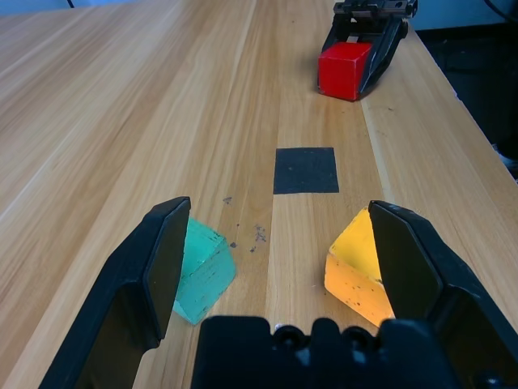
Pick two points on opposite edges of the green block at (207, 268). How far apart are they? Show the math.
Actual size ≈ 5.4 cm
Opposite edges: (198, 322), (214, 230)
Apparent size = √((214 - 198)² + (322 - 230)²) = 93 px
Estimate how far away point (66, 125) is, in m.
0.353
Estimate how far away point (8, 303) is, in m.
0.201
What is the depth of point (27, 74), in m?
0.473
